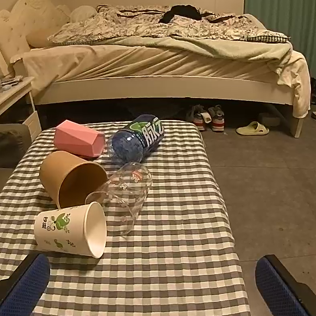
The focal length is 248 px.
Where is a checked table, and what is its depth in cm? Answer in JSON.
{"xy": [154, 295], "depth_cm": 26.9}
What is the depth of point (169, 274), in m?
0.290
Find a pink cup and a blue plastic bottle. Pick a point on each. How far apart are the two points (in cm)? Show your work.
Pink cup: at (79, 138), depth ~ 45.8 cm
Blue plastic bottle: at (138, 142), depth ~ 43.1 cm
Offset in the image plane ~ 11.8 cm
Depth offset = 45.8 - 43.1 = 2.7 cm
Distance = sqrt(offset in the image plane**2 + depth offset**2) = sqrt(11.8**2 + 2.7**2) = 12.1 cm
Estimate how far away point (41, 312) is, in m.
0.244
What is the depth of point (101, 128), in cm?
58.0
